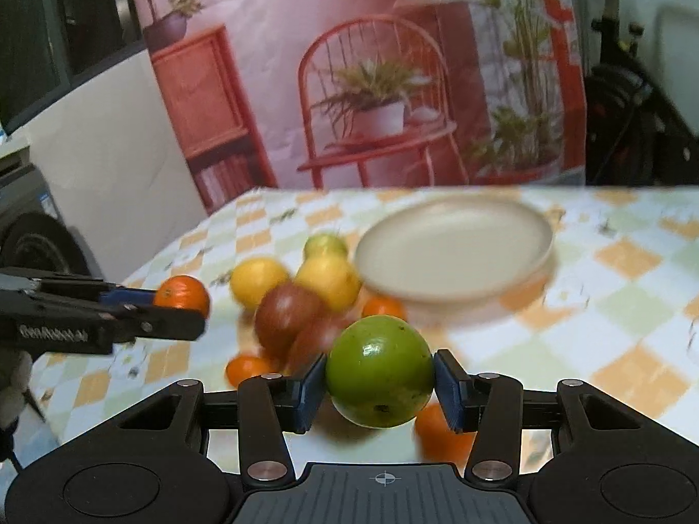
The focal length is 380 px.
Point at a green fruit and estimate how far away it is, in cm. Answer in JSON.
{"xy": [379, 376], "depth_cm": 12.3}
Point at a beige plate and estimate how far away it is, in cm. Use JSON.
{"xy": [459, 247], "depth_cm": 39.0}
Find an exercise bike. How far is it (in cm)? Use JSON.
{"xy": [641, 141], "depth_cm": 99.7}
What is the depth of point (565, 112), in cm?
109.6
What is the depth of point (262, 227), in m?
0.58
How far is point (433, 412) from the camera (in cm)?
20.5
